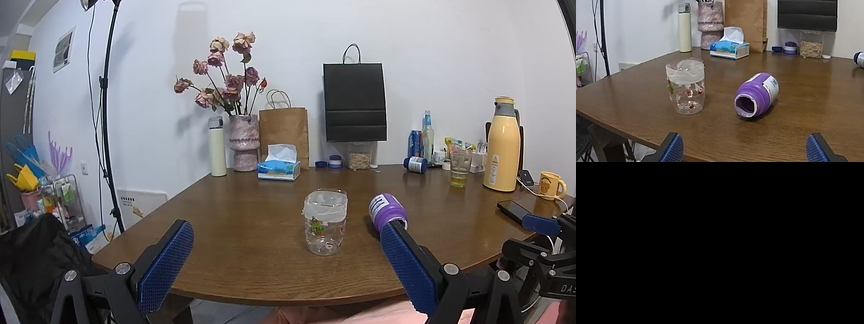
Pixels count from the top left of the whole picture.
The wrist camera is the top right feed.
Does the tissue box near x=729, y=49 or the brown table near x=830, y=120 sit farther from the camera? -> The tissue box is further away.
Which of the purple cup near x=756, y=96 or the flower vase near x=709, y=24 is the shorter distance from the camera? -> The purple cup is closer to the camera.
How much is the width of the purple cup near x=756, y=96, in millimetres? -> 65 millimetres, roughly.
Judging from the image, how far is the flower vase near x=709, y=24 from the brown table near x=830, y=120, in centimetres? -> About 76.4 centimetres, straight-line.
